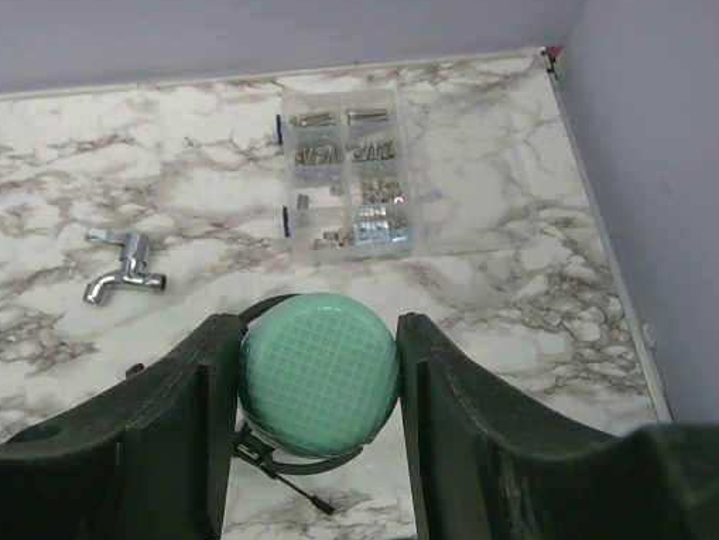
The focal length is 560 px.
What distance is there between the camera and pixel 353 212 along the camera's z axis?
619 mm

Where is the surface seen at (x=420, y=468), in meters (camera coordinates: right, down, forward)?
(0.012, 0.040, 0.114)

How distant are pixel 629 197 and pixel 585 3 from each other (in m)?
0.248

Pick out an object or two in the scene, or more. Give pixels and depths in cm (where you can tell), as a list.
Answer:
- faucet (136,249): 57.4 cm
- microphone (253,447)
- parts box (348,187): 62.9 cm

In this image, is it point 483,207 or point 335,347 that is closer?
point 335,347

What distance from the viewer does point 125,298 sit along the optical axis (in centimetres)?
57.9

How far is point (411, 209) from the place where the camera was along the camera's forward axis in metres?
0.626

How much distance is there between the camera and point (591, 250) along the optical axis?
62.4cm

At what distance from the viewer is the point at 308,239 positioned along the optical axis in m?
0.610

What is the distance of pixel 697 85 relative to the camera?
512mm

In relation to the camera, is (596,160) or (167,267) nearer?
(167,267)

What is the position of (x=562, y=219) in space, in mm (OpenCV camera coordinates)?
(232, -58, 636)

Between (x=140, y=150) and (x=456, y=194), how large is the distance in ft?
1.230

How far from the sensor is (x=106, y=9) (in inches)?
22.65

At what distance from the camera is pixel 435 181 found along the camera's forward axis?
0.645 meters

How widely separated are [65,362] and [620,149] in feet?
2.126

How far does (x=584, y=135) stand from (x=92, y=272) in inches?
23.56

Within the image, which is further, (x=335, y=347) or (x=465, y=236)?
(x=465, y=236)
